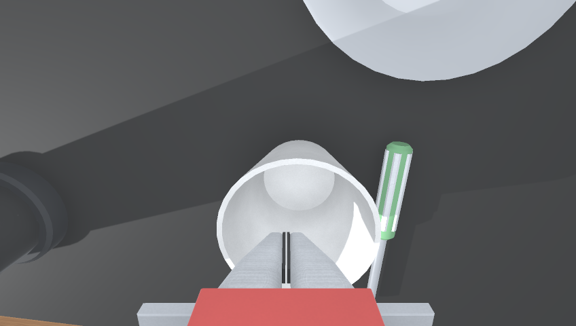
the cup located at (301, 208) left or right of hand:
Right
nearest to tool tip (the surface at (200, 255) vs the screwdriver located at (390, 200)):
The screwdriver located at (390, 200)
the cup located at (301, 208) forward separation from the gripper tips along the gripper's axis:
74 mm
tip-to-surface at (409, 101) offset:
90 mm right, 68 mm up, 73 mm forward
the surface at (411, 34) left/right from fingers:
82 mm right
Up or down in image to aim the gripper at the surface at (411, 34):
Up
